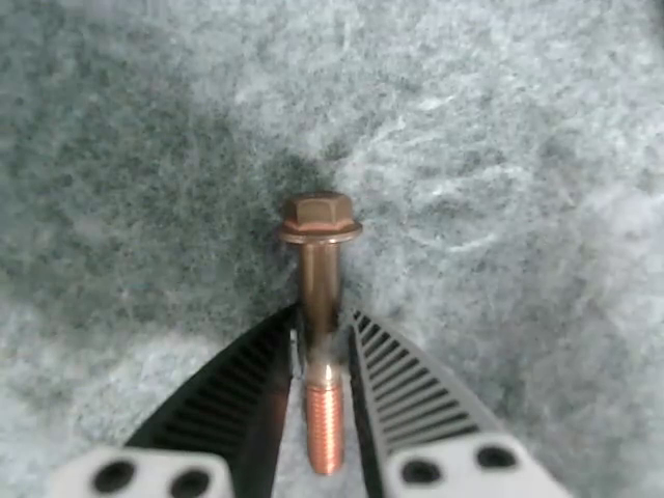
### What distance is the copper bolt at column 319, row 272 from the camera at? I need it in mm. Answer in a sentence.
The range from the camera to the copper bolt at column 319, row 272 is 107 mm.

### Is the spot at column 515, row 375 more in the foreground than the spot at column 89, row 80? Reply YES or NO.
NO

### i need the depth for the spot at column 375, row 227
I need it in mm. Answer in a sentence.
Measured from the camera, the spot at column 375, row 227 is 111 mm away.

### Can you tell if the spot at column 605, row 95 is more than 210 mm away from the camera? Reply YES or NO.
NO

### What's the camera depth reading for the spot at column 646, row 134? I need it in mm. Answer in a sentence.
The estimated depth of the spot at column 646, row 134 from the camera is 118 mm.

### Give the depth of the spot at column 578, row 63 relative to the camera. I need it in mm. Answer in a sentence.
The distance between the lens and the spot at column 578, row 63 is 112 mm.

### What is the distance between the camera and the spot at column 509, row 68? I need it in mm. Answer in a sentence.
The camera is separated from the spot at column 509, row 68 by 109 mm.

